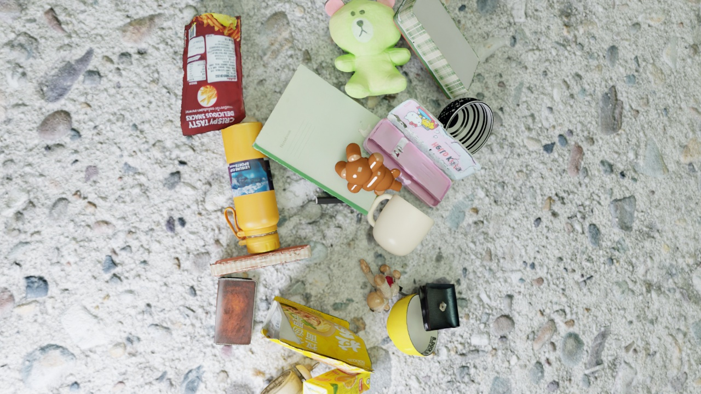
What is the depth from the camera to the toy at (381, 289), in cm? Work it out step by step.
Edge pixels: (381, 265), (381, 312)
Real size across the view ≈ 9.1 cm
Size in pixels = 312 − 265 = 47 px
Focal length ≈ 500 px
Depth = focal length × real size / size in pixels = 500 × 9.1 / 47 = 96.8 cm
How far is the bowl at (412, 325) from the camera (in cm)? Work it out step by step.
Edge pixels: (399, 299), (428, 355)
Real size across the view ≈ 12.2 cm
Size in pixels = √((428 − 399)² + (355 − 299)²) = 63 px
Depth = focal length × real size / size in pixels = 500 × 12.2 / 63 = 96.8 cm
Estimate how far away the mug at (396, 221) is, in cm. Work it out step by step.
Edge pixels: (370, 207), (420, 243)
Real size across the view ≈ 11.8 cm
Size in pixels = √((420 − 370)² + (243 − 207)²) = 62 px
Depth = focal length × real size / size in pixels = 500 × 11.8 / 62 = 95.2 cm
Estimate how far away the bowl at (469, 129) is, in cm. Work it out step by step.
Edge pixels: (448, 104), (487, 140)
Real size across the view ≈ 10.7 cm
Size in pixels = √((487 − 448)² + (140 − 104)²) = 53 px
Depth = focal length × real size / size in pixels = 500 × 10.7 / 53 = 100.9 cm
